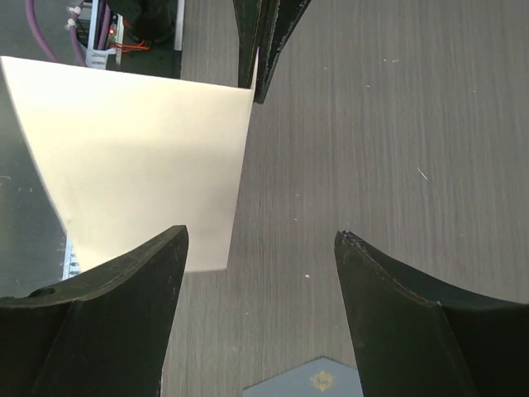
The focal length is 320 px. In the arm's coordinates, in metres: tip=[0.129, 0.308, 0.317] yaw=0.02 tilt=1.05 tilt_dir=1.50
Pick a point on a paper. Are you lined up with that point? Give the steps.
Paper: at (138, 155)
Going straight down, the gripper lands at: (228, 247)
Error right in the picture ≈ -0.055 m
Error up in the picture ≈ 0.034 m
Picture right, in the arm's axes = (cos(yaw), sin(yaw)) = (cos(0.02), sin(0.02)) = (1.000, 0.020)
Picture up, in the arm's axes = (-sin(yaw), cos(yaw)) = (-0.020, 1.000)
Move = error right × picture right + error up × picture up = -0.055 × (1.000, 0.020) + 0.034 × (-0.020, 1.000) = (-0.056, 0.033) m
Target = tip + move = (0.129, 0.308) + (-0.056, 0.033) = (0.073, 0.341) m
Distance to move = √((-0.056)² + 0.033²) = 0.065 m
Lined up (within 0.02 m)? 0.065 ≥ 0.02, so no
